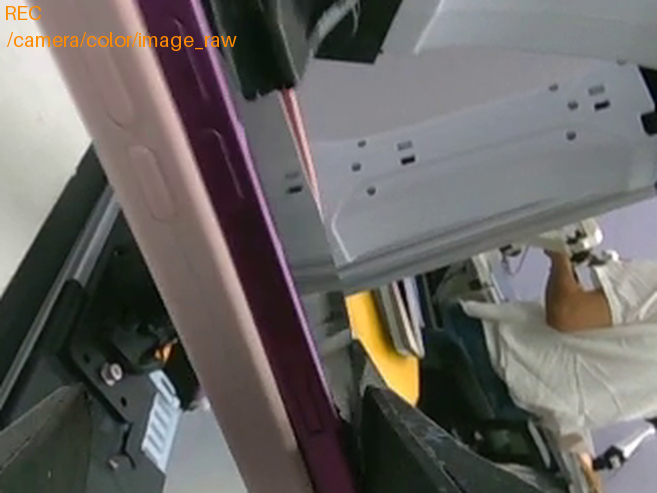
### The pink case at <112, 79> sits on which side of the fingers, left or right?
left

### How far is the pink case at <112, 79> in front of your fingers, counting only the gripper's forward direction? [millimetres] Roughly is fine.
about 6 millimeters

